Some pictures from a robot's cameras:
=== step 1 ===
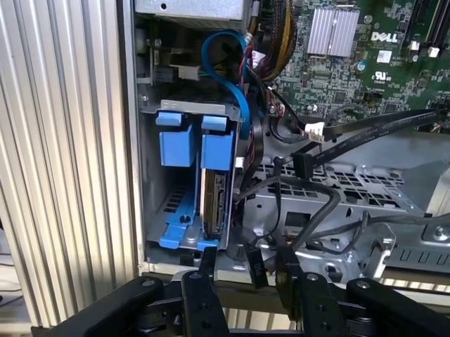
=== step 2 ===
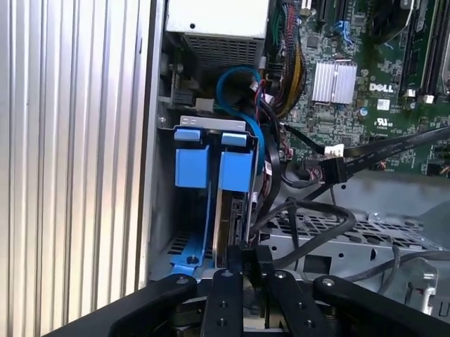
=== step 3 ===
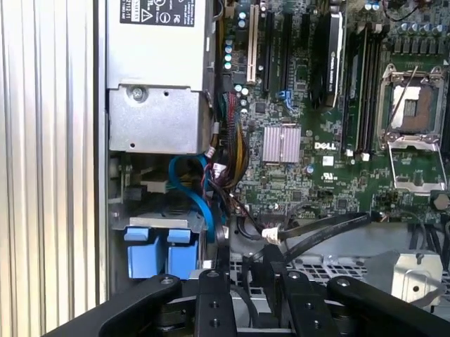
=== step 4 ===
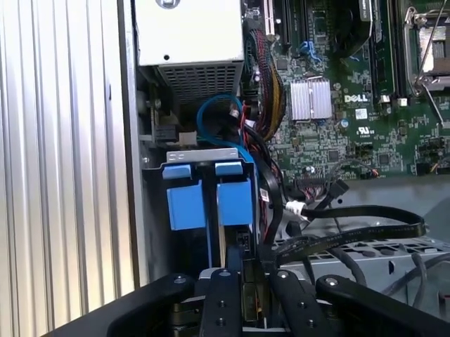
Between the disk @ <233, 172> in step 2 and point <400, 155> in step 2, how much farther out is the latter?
12.6 cm

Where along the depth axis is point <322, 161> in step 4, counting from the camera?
30.9 cm

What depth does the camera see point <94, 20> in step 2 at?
33.5 cm

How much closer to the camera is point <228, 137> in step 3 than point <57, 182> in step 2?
9.3 cm

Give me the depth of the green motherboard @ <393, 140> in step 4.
31.3 cm

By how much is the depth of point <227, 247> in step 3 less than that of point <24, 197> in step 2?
11.0 cm

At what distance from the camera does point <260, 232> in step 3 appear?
34.6 cm

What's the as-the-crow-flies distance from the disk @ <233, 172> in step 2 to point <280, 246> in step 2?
10.2 cm

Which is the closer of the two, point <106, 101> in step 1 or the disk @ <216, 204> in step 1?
the disk @ <216, 204> in step 1

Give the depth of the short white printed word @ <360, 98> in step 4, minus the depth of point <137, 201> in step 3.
6.6 cm

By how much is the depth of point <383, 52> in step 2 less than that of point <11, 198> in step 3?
6.7 cm

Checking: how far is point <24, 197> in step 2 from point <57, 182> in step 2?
5.2 cm

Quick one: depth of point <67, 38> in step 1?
32.3 cm

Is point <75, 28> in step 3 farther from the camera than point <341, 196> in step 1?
yes

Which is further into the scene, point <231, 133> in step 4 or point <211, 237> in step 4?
point <231, 133> in step 4

